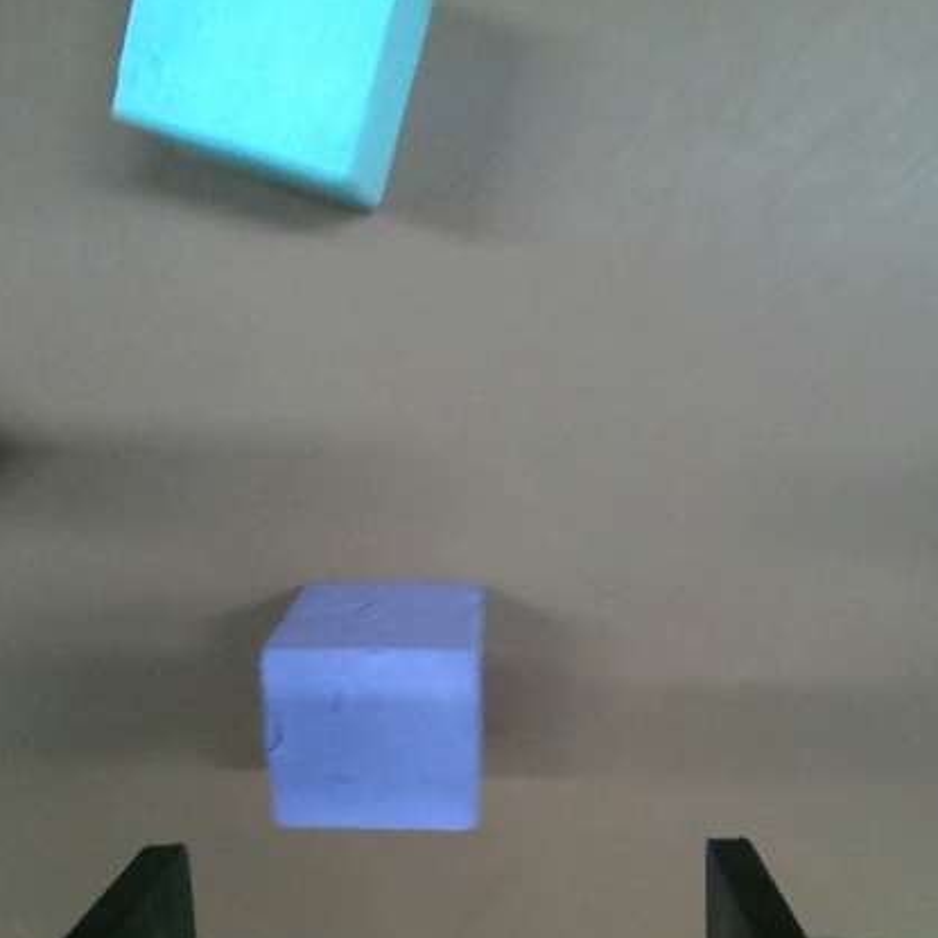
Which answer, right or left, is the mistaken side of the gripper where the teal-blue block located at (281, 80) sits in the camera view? right
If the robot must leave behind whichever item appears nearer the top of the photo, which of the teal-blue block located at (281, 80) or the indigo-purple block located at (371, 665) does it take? the indigo-purple block
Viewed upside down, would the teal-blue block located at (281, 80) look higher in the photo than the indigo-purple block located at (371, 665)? no
